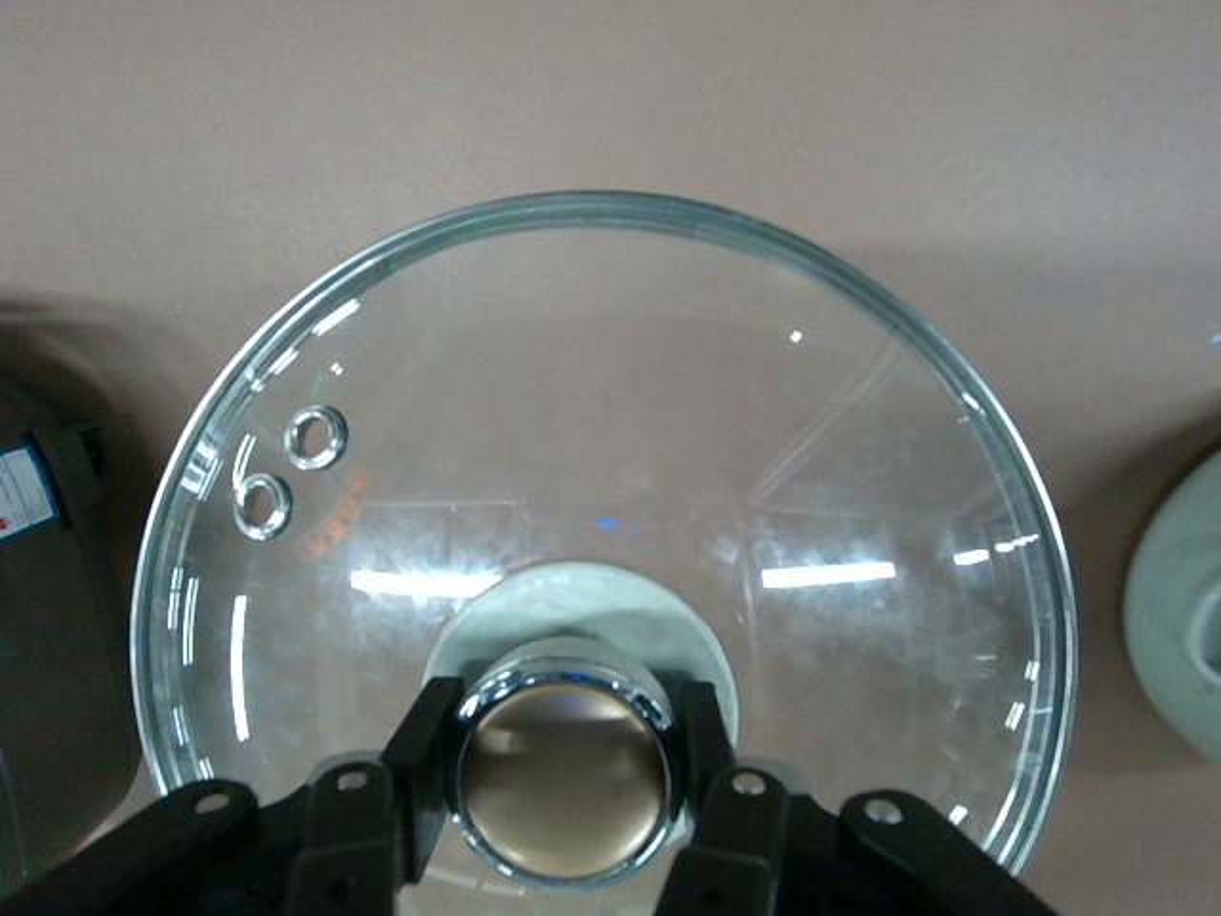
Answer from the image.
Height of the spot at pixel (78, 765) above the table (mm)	99
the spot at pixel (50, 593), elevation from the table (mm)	95
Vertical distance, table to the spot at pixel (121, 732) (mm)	60
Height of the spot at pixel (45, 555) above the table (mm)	92
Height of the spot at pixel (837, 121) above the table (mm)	0
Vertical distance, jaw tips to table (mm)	327
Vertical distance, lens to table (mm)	467
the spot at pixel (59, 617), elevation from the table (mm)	93
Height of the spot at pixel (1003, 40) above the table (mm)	0
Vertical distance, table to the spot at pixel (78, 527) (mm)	60
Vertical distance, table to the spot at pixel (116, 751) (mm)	66
